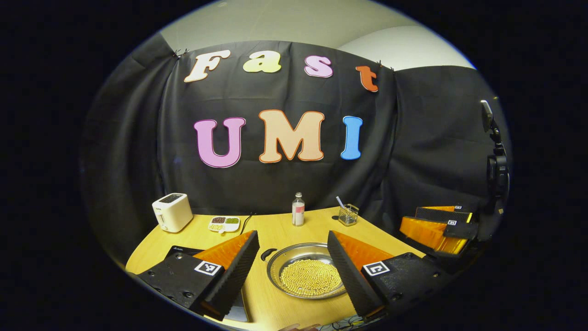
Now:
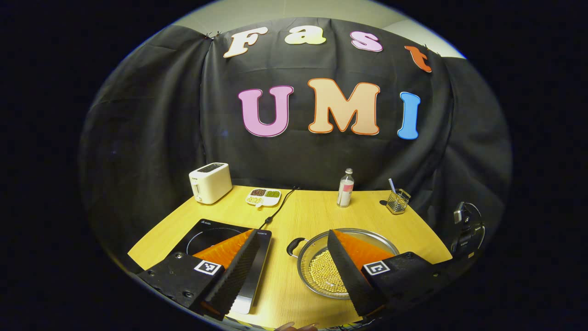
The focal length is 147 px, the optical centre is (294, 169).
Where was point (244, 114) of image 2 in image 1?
[199, 145]
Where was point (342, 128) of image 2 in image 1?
[289, 157]
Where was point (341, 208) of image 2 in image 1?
[297, 227]
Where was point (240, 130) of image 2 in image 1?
[196, 161]
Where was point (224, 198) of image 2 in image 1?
[187, 226]
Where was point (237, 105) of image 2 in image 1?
[193, 136]
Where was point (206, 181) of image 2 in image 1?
[170, 211]
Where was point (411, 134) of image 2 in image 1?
[354, 154]
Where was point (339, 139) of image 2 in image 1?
[287, 167]
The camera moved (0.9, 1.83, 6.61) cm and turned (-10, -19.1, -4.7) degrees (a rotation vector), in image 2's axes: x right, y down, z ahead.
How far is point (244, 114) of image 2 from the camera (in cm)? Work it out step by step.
In image 1: (199, 145)
Lens distortion: too large to triangulate
Estimated depth: about 70.1 cm
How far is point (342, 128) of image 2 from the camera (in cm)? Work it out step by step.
In image 1: (289, 157)
Lens distortion: too large to triangulate
Estimated depth: about 63.1 cm
